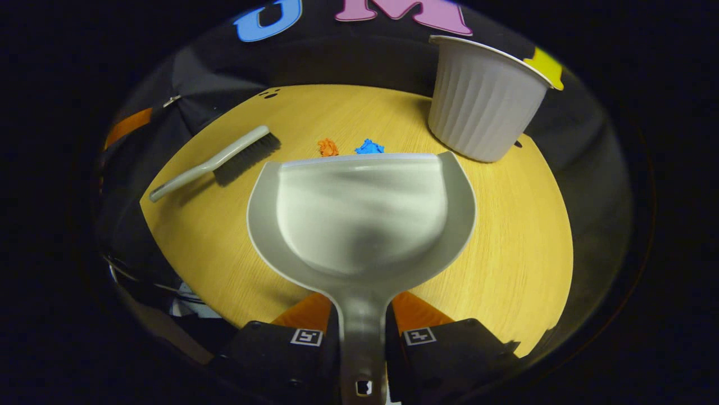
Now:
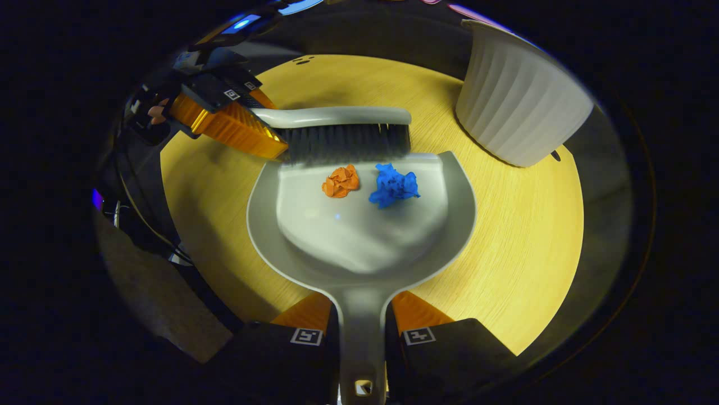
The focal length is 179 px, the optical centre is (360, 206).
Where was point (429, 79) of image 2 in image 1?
[397, 99]
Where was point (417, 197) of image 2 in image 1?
moved
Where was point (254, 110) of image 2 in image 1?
moved
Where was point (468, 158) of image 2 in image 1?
hidden
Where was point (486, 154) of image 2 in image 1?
[463, 158]
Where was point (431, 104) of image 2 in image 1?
[405, 122]
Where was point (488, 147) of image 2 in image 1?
[465, 151]
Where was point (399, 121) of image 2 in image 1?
moved
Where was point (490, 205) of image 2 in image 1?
[481, 199]
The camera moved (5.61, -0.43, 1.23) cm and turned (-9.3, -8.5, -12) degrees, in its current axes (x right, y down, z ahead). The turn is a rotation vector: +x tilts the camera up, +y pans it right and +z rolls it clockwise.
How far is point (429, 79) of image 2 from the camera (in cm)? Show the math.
In image 1: (397, 99)
Lens distortion: too large to triangulate
Depth ≈ 31.3 cm
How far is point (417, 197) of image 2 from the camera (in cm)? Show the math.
In image 1: it moved, so can't triangulate
Depth ≈ 18.5 cm
